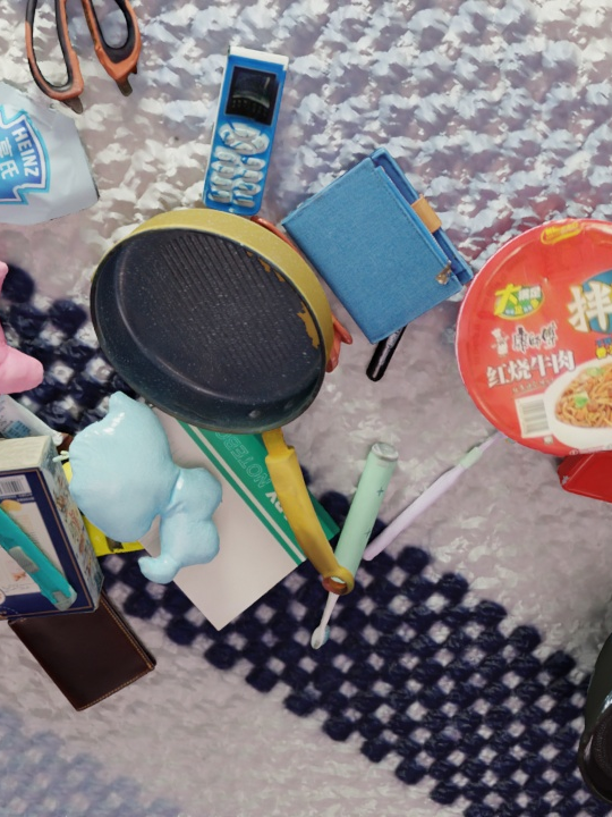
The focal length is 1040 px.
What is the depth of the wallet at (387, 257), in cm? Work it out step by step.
Endpoints: (330, 183), (428, 311)
True size ≈ 13.2 cm
Apparent size = √((428 − 330)² + (311 − 183)²) = 161 px
Distance from the camera = focal length × true size / apparent size = 1040 × 13.2 / 161 = 85.3 cm
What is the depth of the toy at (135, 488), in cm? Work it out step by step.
Endpoints: (84, 428), (209, 562)
True size ≈ 15.6 cm
Apparent size = √((209 − 84)² + (562 − 428)²) = 183 px
Distance from the camera = focal length × true size / apparent size = 1040 × 15.6 / 183 = 88.7 cm
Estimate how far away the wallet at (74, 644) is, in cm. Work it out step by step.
Endpoints: (24, 618), (90, 707)
True size ≈ 10.8 cm
Apparent size = √((90 − 24)² + (707 − 618)²) = 111 px
Distance from the camera = focal length × true size / apparent size = 1040 × 10.8 / 111 = 101.2 cm
